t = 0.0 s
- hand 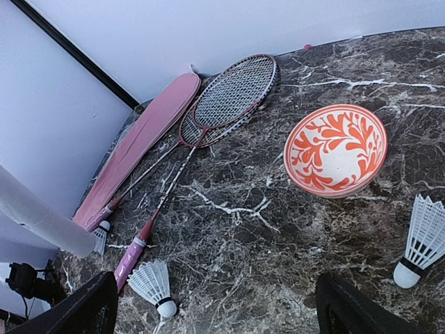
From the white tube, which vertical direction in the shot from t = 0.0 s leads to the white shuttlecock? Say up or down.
down
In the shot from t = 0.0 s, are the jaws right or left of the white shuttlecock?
right
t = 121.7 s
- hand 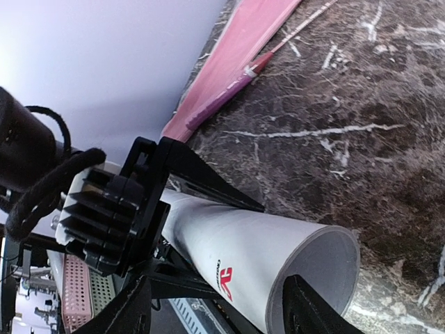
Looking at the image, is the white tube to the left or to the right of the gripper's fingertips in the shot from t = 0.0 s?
left
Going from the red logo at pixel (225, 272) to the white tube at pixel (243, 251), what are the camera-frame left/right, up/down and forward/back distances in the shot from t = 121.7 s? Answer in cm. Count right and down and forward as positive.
(+0.8, -1.4, -0.3)
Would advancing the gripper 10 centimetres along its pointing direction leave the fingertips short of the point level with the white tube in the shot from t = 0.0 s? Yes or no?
Yes.
